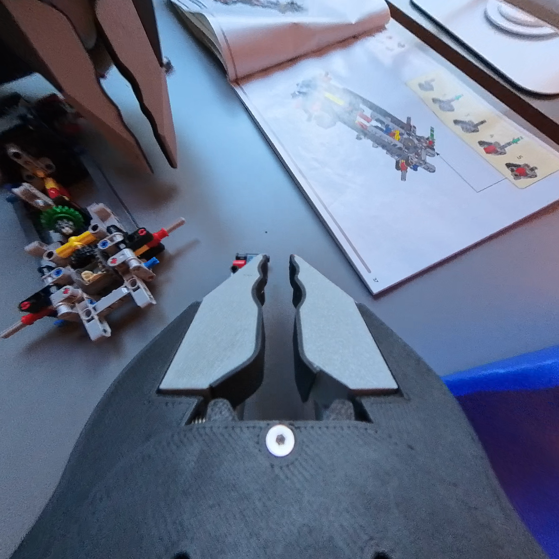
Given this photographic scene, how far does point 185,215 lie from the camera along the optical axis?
0.19 meters

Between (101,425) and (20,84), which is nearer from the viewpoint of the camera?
(101,425)

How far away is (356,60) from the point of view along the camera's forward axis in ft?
0.81

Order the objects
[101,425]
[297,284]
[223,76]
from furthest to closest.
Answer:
[223,76] > [297,284] > [101,425]

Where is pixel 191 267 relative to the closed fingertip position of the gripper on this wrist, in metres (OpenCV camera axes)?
(-0.066, 0.005, 0.024)

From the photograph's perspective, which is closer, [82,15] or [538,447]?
[538,447]

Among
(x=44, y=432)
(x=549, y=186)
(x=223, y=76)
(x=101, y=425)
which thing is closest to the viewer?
(x=101, y=425)

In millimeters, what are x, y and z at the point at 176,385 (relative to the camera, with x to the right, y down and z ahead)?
(-28, 29, 65)

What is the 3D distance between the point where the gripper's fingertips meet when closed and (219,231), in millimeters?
62

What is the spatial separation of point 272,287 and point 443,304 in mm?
115

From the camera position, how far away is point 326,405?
7.2 centimetres

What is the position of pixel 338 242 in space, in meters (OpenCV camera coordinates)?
(0.044, -0.028, 0.176)

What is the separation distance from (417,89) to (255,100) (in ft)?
0.52

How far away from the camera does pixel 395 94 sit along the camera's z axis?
0.740 feet

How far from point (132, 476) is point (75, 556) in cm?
1.1

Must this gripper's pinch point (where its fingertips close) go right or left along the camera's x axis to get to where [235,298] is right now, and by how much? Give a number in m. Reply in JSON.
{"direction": "left", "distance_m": 0.018}

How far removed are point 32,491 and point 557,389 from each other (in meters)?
0.30

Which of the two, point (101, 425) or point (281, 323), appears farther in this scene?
point (281, 323)

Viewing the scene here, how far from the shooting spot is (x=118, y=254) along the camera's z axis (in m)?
0.15

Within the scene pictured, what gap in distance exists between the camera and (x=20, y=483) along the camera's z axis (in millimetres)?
133

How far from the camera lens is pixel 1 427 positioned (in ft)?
0.47

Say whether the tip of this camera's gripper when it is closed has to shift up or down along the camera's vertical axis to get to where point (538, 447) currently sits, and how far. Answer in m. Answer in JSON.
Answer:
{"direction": "down", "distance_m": 0.104}

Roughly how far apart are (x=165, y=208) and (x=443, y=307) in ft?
0.73

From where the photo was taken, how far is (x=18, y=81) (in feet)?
0.88

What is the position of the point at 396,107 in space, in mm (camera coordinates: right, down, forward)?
(110, -160, 219)

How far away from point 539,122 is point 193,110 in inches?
12.79

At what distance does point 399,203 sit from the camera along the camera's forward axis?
183mm
